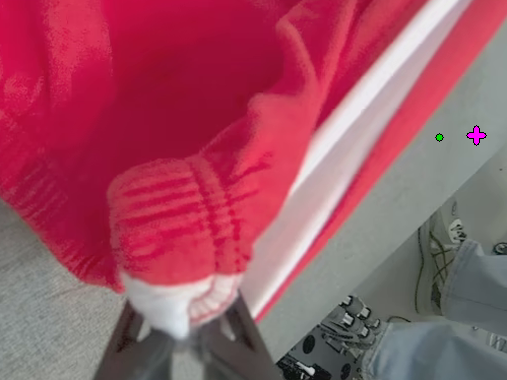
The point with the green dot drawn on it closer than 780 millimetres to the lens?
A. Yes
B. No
A
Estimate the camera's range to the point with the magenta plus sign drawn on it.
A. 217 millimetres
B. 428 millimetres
B
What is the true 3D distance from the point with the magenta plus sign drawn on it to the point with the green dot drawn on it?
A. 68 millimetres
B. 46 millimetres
A
